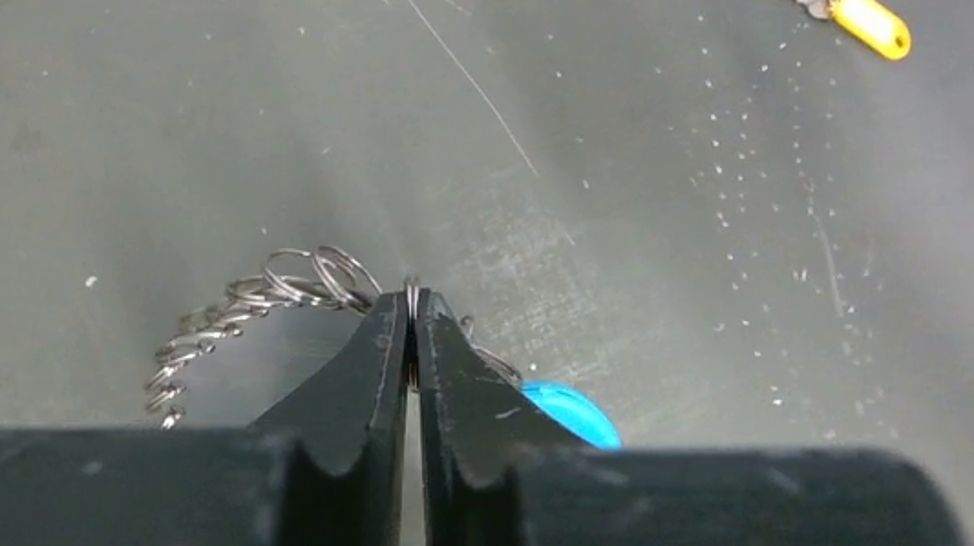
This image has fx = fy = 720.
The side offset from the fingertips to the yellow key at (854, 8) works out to 0.208 m to the right.
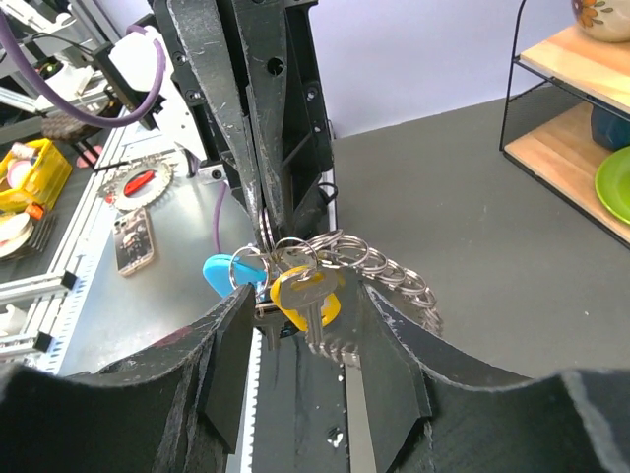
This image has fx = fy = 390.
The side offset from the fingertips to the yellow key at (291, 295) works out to 0.005 m to the left.
